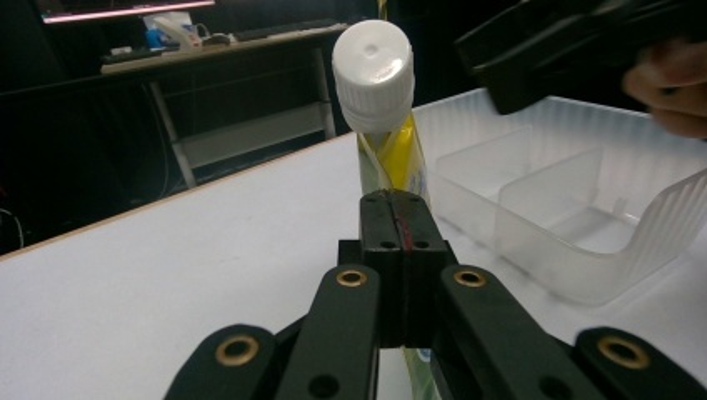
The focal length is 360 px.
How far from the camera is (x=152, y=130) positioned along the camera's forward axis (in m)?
1.60

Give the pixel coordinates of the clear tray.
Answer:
(576,207)

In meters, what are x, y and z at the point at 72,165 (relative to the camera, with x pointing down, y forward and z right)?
(-0.138, 1.435, -1.125)

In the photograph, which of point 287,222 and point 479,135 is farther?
point 479,135

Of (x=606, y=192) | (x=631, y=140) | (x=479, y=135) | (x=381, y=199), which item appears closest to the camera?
(x=381, y=199)

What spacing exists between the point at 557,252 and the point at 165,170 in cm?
177.1

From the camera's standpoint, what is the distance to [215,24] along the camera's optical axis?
5.429 ft

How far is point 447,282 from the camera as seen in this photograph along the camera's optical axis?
7.0 centimetres

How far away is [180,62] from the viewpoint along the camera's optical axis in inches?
40.35

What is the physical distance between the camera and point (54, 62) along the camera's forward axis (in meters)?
1.22

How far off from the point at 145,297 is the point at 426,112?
318mm

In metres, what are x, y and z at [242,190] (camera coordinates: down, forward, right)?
(-0.012, 0.466, -0.143)

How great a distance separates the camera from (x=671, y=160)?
0.28 meters

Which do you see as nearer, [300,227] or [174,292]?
[174,292]

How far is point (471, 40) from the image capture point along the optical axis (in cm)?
22.5

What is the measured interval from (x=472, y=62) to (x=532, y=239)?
129mm

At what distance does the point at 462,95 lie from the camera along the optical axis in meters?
0.41

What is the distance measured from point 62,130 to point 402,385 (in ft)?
5.47
